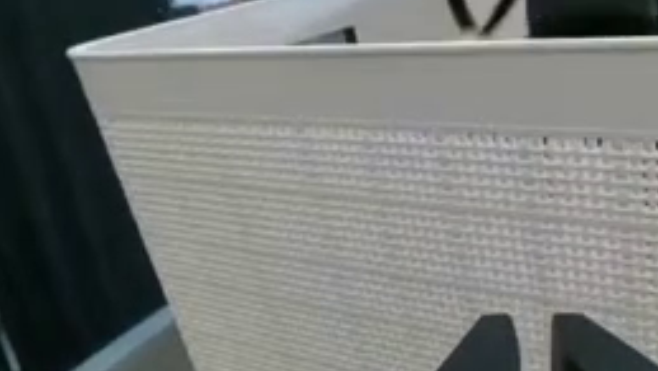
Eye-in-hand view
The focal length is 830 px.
Looking through the camera, pixel (359, 288) is about 28 centimetres away.
Between pixel (466, 209) and pixel (6, 247), the one that lies farther from the camera is pixel (6, 247).
The range from the camera to pixel (476, 367) is 9 centimetres.
The camera is separated from pixel (26, 344) by 202 centimetres.
In this image, the depth of pixel (405, 77) is roughly 24 centimetres.
Pixel (311, 92) is at a depth of 26 centimetres.
Taking depth into account, pixel (311, 92) and pixel (466, 209) are 6 centimetres apart.
